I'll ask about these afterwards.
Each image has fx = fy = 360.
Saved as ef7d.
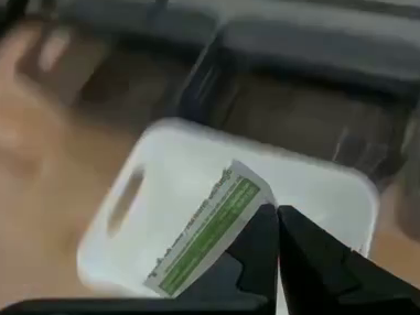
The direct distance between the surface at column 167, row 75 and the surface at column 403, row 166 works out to 29.8 centimeters.
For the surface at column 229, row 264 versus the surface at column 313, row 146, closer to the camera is the surface at column 229, row 264.
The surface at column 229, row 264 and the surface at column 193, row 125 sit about 29.1 centimeters from each other.
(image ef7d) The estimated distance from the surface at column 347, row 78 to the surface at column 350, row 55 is 3.5 centimeters.
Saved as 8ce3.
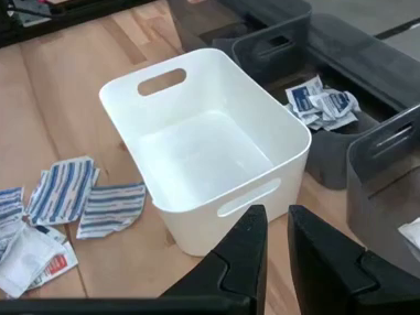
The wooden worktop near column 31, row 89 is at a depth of 54.9 centimeters.
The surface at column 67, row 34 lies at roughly 65.9 centimeters from the camera.
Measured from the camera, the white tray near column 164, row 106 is 41.8 centimeters away.
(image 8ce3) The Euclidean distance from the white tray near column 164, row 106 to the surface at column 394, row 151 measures 25.0 centimeters.
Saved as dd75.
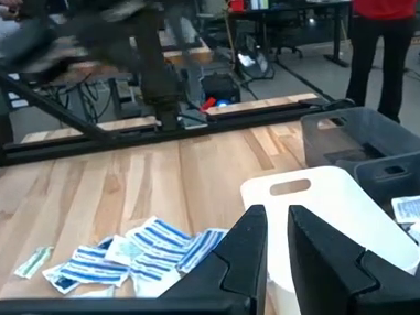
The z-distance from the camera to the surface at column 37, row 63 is 26.6 centimeters.
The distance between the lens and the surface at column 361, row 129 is 65.2 centimeters.
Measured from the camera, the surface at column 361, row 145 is 65.6 centimeters away.
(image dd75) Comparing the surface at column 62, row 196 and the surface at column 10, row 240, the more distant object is the surface at column 62, row 196.
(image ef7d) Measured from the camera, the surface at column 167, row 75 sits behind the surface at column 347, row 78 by 9.8 centimeters.
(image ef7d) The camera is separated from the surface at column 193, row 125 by 35.4 centimeters.
